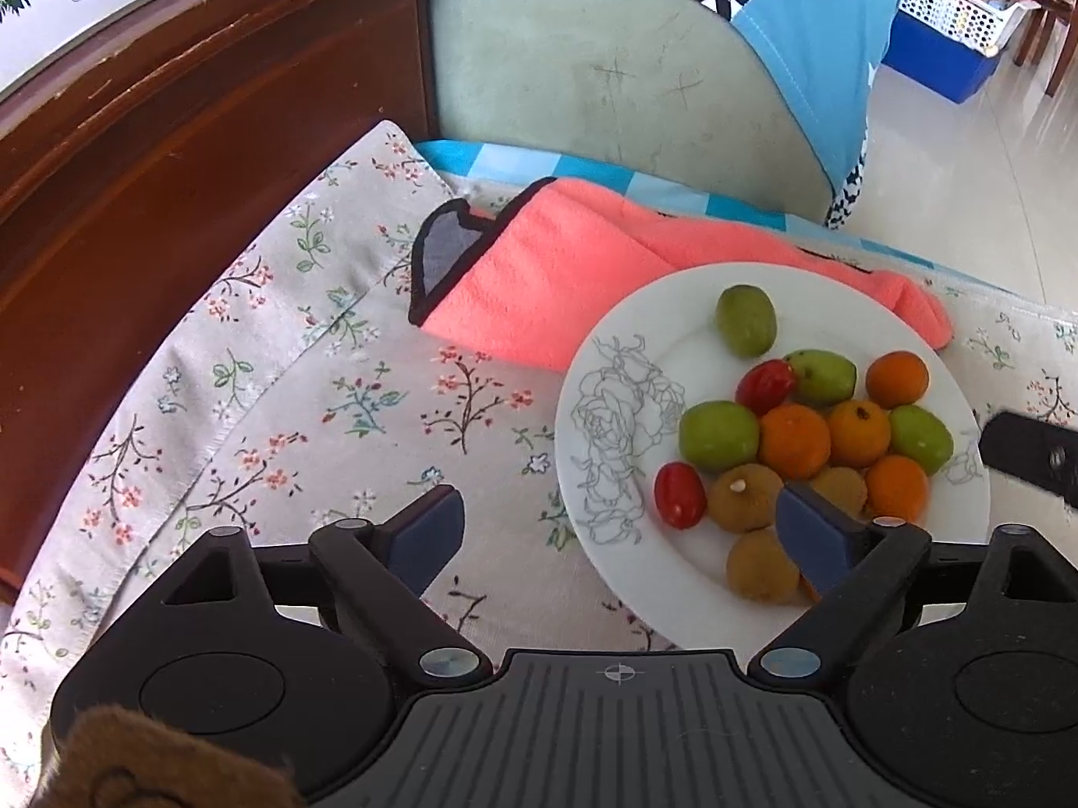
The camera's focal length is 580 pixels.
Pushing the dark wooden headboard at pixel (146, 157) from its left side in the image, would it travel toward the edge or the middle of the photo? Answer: The middle.
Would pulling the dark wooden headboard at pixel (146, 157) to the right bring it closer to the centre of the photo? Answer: Yes.
